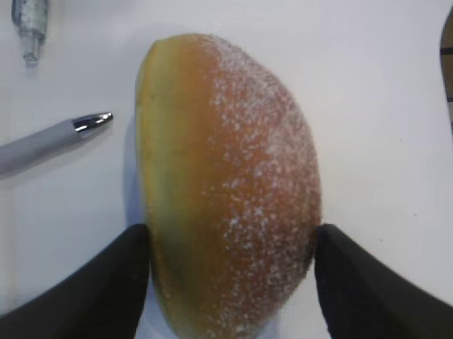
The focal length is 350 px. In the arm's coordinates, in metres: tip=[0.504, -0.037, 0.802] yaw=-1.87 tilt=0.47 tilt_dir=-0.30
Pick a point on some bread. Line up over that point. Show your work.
Bread: at (227, 153)
Going straight down, the gripper lands at: (233, 249)
Offset right in the image ≈ -0.002 m
Offset up in the image ≈ 0.031 m
Image right, in the arm's axes = (cos(yaw), sin(yaw)) = (cos(-1.87), sin(-1.87)) = (-0.295, -0.956)
Image up, in the arm's axes = (-sin(yaw), cos(yaw)) = (0.956, -0.295)
Move = offset right * image right + offset up * image up = -0.002 * (-0.295, -0.956) + 0.031 * (0.956, -0.295) = (0.030, -0.007) m
New position = tip + move = (0.504, -0.037) + (0.030, -0.007) = (0.534, -0.044) m
Length of the move = sqrt(0.030^2 + (-0.007)^2) = 0.031 m
Lined up to begin with (within 0.02 m)? 0.031 >= 0.02, so no
